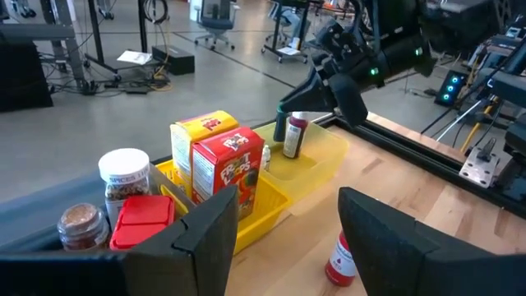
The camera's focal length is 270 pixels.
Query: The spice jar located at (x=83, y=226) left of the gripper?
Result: yep
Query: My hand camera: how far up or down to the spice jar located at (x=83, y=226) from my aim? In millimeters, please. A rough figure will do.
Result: down by 96 millimetres
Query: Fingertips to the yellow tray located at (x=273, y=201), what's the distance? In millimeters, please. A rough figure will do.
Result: 238 millimetres
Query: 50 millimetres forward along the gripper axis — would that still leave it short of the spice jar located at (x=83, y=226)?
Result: yep
